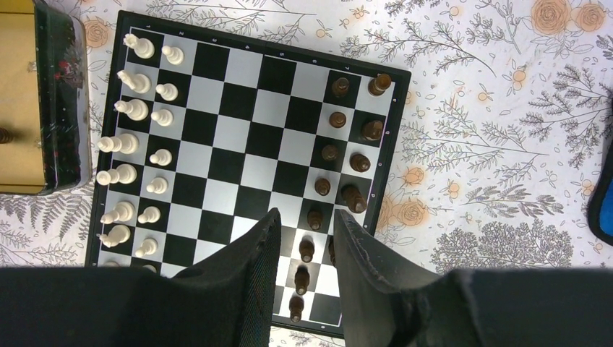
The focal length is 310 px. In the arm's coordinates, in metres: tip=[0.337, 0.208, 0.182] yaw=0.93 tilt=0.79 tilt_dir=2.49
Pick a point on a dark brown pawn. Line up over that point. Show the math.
Dark brown pawn: at (352, 196)
Where the gripper would land: (309, 181)
Offset right in the picture ≈ 0.040 m
Offset up in the picture ≈ -0.014 m
Picture right, in the arm's axes = (cos(yaw), sin(yaw)) = (cos(0.93), sin(0.93)) = (0.598, 0.802)
Picture up, in the arm's axes = (-sin(yaw), cos(yaw)) = (-0.802, 0.598)
Move = offset right × picture right + offset up × picture up = 0.040 × (0.598, 0.802) + (-0.014) × (-0.802, 0.598) = (0.035, 0.024) m
Target = tip + move = (0.337, 0.208) + (0.035, 0.024) = (0.372, 0.232) m
Length of the move = √(0.035² + 0.024²) = 0.042 m
Lined up already (within 0.02 m)? 0.042 ≥ 0.02, so no
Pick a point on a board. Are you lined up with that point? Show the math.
Board: at (246, 137)
Where the gripper would land: (309, 181)
Offset right in the picture ≈ -0.061 m
Offset up in the picture ≈ 0.043 m
Picture right, in the arm's axes = (cos(yaw), sin(yaw)) = (cos(0.93), sin(0.93)) = (0.598, 0.802)
Picture up, in the arm's axes = (-sin(yaw), cos(yaw)) = (-0.802, 0.598)
Move = offset right × picture right + offset up × picture up = -0.061 × (0.598, 0.802) + 0.043 × (-0.802, 0.598) = (-0.071, -0.023) m
Target = tip + move = (0.337, 0.208) + (-0.071, -0.023) = (0.266, 0.185) m
Length of the move = √((-0.071)² + (-0.023)²) = 0.075 m
Lined up (within 0.02 m)? 0.075 ≥ 0.02, so no
